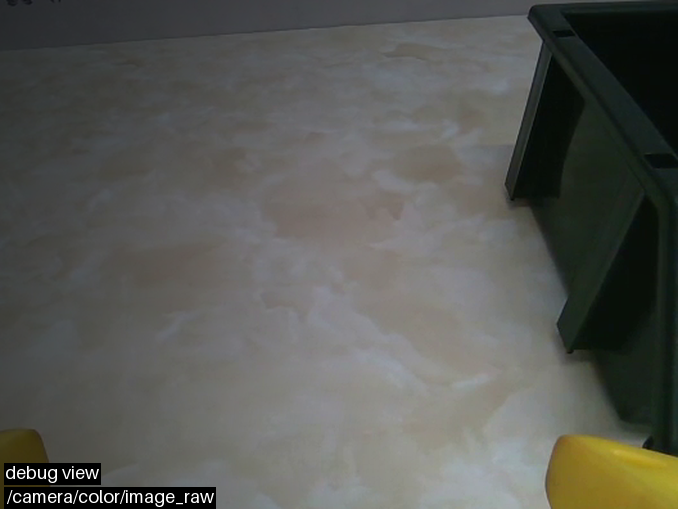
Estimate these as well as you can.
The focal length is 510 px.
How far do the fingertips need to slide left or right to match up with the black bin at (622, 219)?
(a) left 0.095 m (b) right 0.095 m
b
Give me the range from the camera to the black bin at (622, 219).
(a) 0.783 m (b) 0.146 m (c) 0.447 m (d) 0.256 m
b
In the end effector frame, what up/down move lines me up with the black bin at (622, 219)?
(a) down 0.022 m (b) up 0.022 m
b
